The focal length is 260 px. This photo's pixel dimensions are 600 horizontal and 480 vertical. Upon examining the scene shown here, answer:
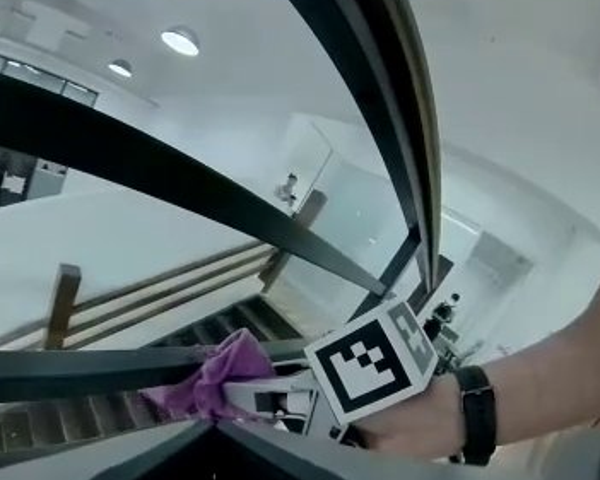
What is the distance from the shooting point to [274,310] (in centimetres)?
252.1

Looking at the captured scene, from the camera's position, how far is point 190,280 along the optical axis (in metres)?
1.947

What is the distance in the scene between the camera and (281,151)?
3.499 metres

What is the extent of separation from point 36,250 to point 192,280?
1207mm

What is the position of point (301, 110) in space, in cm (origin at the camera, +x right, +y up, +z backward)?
(8.0, 149.6, -301.6)

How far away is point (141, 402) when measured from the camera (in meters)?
1.382

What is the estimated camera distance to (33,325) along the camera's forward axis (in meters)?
1.017

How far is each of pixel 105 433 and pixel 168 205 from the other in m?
1.714

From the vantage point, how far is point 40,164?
4.377 m

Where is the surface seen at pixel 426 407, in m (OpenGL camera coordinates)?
(0.097, -0.110, -0.162)

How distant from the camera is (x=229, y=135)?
3972 mm

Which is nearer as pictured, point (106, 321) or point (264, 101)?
point (106, 321)

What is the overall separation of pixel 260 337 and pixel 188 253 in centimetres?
102.8

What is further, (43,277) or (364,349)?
(43,277)

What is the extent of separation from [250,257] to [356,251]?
7.826 feet

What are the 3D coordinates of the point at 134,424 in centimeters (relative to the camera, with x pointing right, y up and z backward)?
(-106.6, -127.0, -121.5)

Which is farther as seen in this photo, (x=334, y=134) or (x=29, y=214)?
(x=334, y=134)

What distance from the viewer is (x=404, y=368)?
16.9 cm

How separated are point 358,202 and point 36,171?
7.451m

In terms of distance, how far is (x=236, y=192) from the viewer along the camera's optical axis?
195 millimetres

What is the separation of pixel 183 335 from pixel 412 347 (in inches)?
90.25

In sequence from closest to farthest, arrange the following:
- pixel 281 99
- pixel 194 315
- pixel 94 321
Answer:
1. pixel 94 321
2. pixel 194 315
3. pixel 281 99

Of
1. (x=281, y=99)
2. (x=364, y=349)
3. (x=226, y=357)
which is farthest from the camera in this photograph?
(x=281, y=99)
